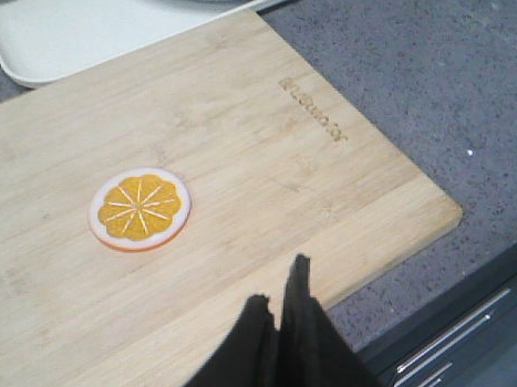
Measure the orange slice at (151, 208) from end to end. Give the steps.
Actual span ≈ 5.7 cm
Edge pixels: (90, 208), (189, 208)
Span in pixels = 189 - 90 = 99 px
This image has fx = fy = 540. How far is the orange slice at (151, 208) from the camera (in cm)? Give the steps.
Distance from the camera = focal length * actual span / span in pixels = 540 * 5.7 / 99 = 31.1 cm
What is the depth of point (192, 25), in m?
0.43
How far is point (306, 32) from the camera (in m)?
0.43
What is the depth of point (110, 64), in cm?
39.0
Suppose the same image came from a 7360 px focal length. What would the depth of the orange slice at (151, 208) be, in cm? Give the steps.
Distance from the camera = focal length * actual span / span in pixels = 7360 * 5.7 / 99 = 423.8 cm
